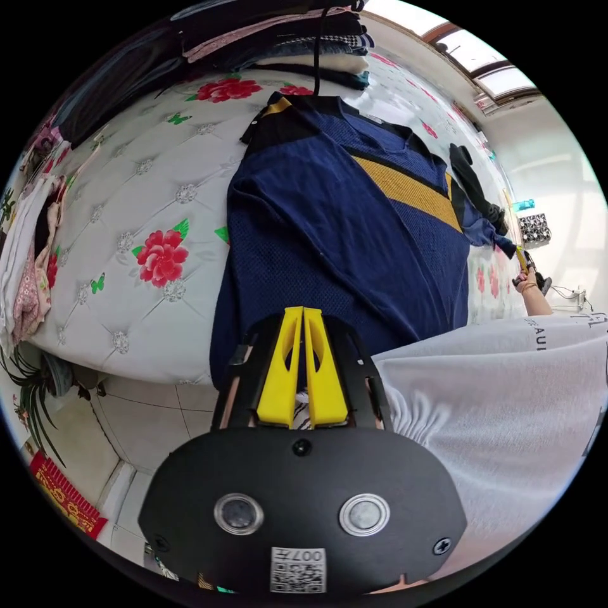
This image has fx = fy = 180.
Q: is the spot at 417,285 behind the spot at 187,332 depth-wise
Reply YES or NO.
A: YES.
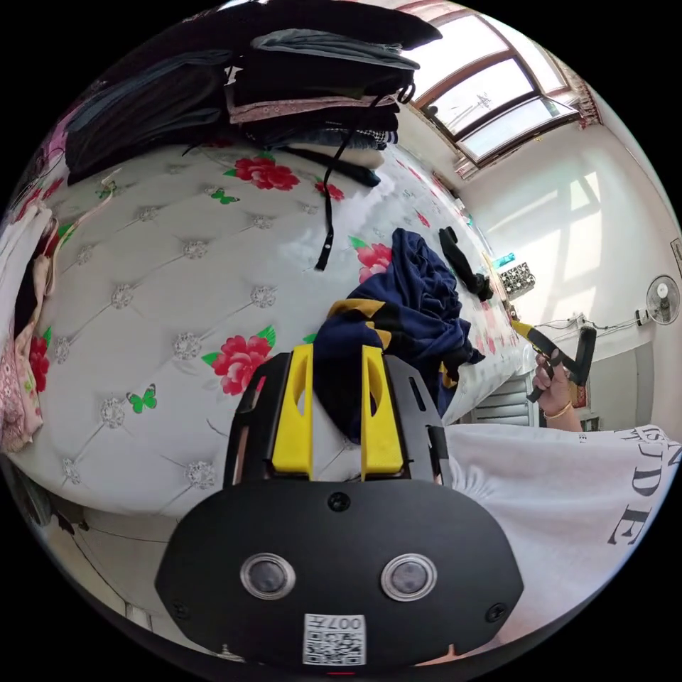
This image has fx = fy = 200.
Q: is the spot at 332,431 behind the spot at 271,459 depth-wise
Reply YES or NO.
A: YES.
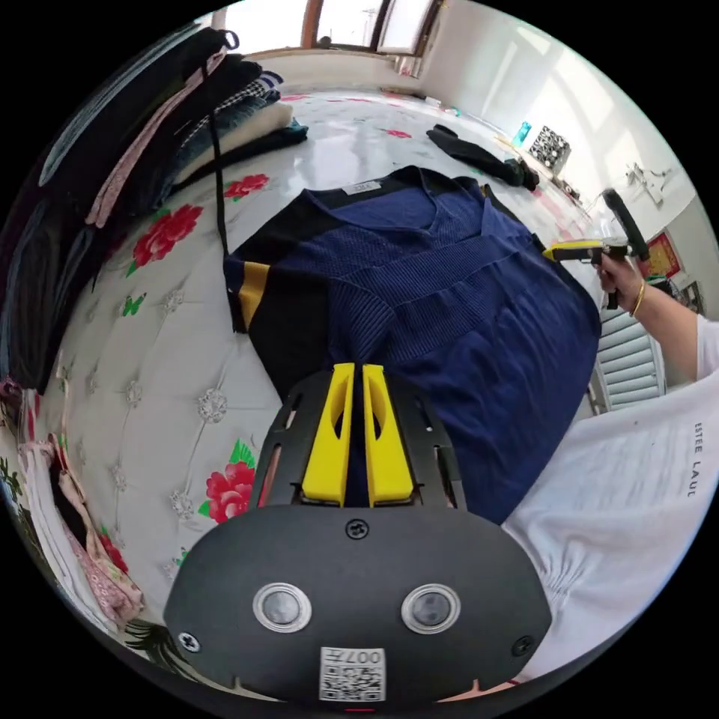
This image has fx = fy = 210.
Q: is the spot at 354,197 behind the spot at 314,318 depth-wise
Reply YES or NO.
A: YES.
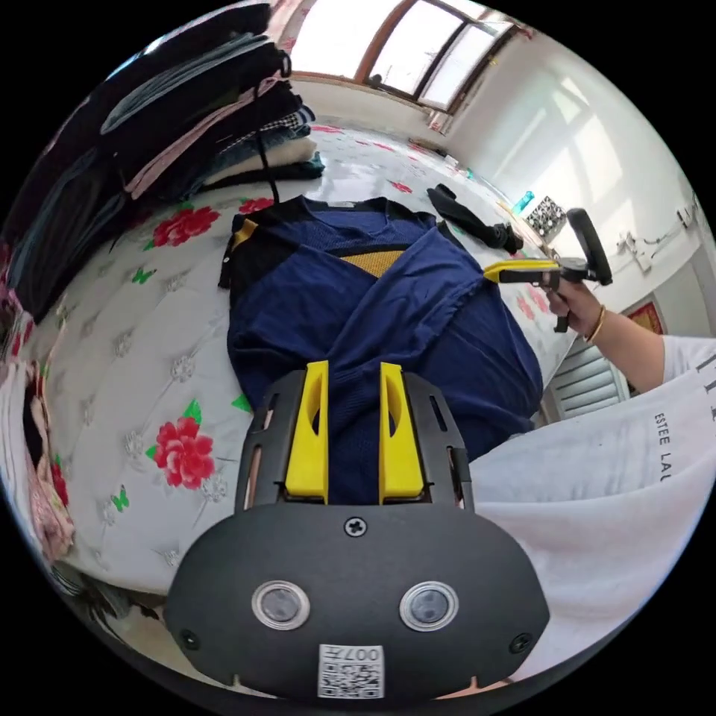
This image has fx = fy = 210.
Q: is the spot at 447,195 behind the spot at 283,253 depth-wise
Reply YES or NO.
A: YES.
